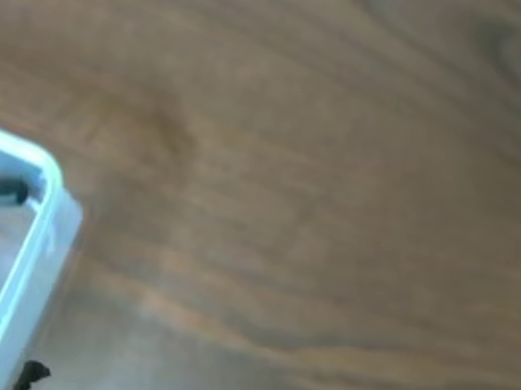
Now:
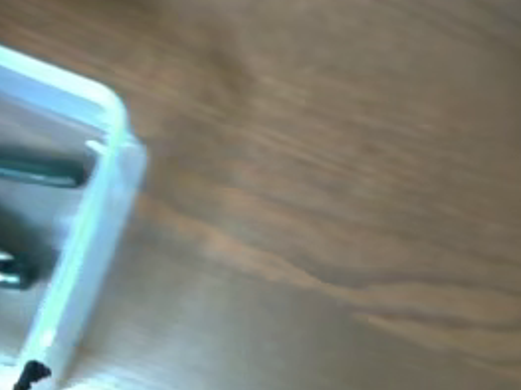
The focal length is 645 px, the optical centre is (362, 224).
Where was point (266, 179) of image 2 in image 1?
[203, 240]
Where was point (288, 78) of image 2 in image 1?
[229, 142]
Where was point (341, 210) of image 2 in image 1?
[277, 273]
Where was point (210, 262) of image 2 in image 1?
[143, 321]
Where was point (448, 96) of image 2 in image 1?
[384, 165]
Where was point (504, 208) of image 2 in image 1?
[435, 275]
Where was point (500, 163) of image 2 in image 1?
[432, 231]
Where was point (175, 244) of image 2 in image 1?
[107, 303]
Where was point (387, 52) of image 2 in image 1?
[327, 121]
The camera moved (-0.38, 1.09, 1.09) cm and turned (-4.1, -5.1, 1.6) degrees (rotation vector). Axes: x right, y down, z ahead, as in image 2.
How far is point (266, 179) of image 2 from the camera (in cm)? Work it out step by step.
In image 1: (203, 240)
Lens distortion: small
Corrected for the turn = (203, 240) rotated by (4.1, 5.1, -1.6) degrees = (263, 197)
Disparity in y = 197 - 179 = 18 px
Pixels from centre = 197 - 224 = -27 px
Depth = (focal length · move down - pixels from centre · move ahead) / disparity = (645 · 1.09 - (-27) · 1.09) / 18 = (703.05 - (-29.43)) / 18 = 732.48 / 18 = 40.7 cm
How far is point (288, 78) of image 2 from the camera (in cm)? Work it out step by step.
In image 1: (229, 142)
Lens distortion: small
Corrected for the turn = (229, 142) rotated by (4.1, 5.1, -1.6) degrees = (284, 99)
Disparity in y = 99 - 78 = 21 px
Pixels from centre = 99 - 224 = -125 px
Depth = (focal length · move down - pixels from centre · move ahead) / disparity = (645 · 1.09 - (-125) · 1.09) / 21 = (703.05 - (-136.25)) / 21 = 839.3 / 21 = 40.0 cm
